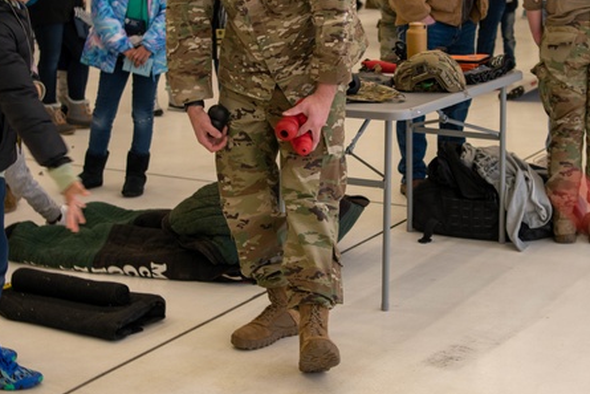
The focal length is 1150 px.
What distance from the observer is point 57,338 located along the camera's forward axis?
4.64 m

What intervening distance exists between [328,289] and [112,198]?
9.18 feet

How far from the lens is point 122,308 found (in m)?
4.70

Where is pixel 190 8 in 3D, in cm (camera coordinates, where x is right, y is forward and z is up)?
(-38, 417, 68)

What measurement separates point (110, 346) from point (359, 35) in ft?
5.13

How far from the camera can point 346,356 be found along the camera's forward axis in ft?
14.5

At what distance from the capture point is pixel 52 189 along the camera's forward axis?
22.6 feet

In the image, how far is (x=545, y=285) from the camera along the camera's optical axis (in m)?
5.12

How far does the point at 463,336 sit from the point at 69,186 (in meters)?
1.79

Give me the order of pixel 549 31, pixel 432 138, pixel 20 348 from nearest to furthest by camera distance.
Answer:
pixel 20 348 < pixel 549 31 < pixel 432 138

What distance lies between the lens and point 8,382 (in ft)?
13.5

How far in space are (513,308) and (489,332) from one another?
1.00ft

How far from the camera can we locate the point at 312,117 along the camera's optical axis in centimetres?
398

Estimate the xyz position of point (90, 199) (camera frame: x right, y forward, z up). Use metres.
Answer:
(-1.16, 6.62, -0.01)

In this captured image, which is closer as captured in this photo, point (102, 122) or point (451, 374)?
point (451, 374)

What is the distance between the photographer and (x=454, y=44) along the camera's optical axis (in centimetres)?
644

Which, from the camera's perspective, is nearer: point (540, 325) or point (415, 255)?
point (540, 325)

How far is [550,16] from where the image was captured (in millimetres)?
5527

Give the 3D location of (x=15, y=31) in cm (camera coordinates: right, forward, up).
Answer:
(-93, 384, 55)

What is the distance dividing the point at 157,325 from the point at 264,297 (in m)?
0.54

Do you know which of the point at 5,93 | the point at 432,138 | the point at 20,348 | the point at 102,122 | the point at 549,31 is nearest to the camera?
the point at 5,93

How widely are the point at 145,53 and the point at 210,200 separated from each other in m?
1.40

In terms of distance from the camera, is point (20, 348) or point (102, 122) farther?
point (102, 122)
